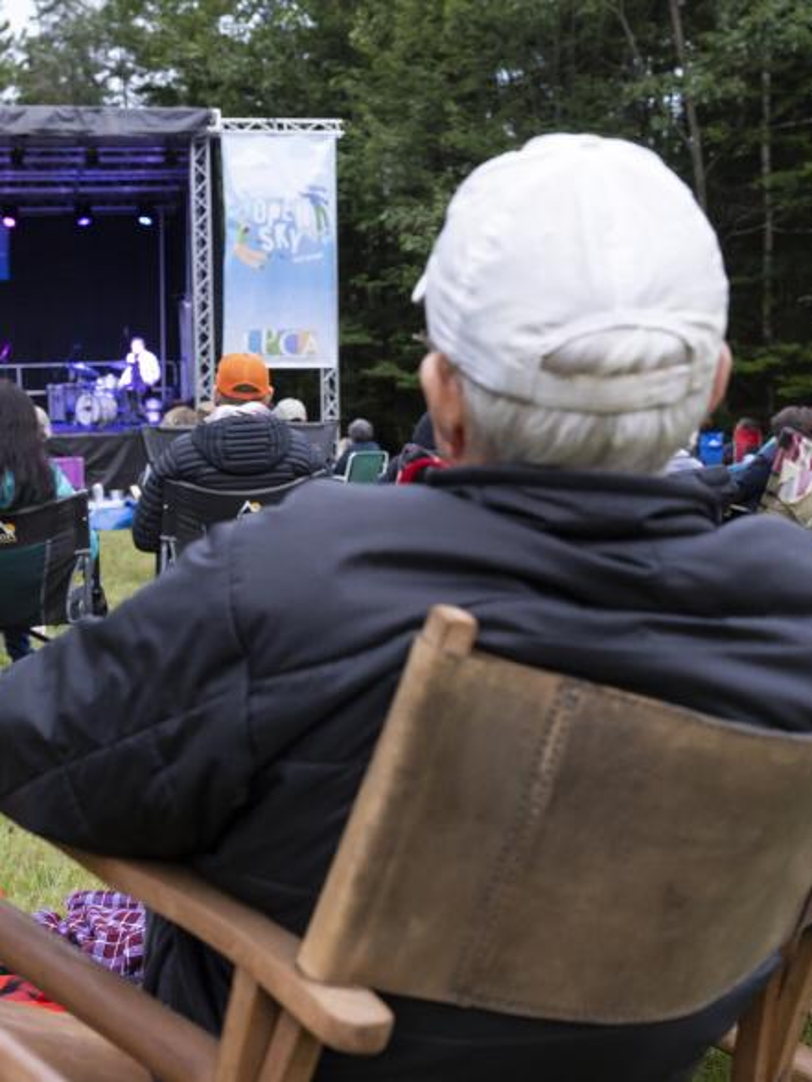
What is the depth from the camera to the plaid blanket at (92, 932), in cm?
245.7
